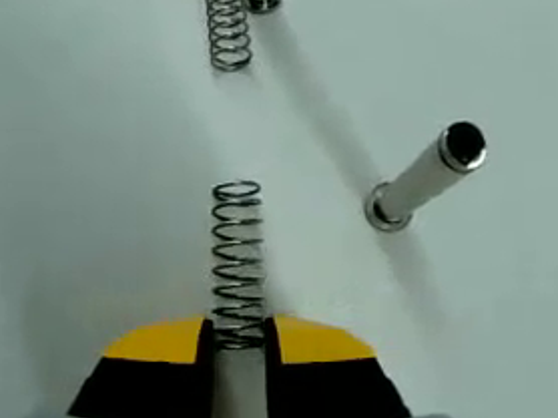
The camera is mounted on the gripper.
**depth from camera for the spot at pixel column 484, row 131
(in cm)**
Roughly 15.2 centimeters

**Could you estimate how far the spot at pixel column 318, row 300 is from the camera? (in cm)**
Roughly 13.4 centimeters

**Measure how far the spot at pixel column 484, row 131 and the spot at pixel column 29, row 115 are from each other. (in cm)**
Roughly 17.8 centimeters

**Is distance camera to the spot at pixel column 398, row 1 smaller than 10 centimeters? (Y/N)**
N

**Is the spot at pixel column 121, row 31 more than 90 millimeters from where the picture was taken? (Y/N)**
Y

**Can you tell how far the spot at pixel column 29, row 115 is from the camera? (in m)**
Roughly 0.141 meters

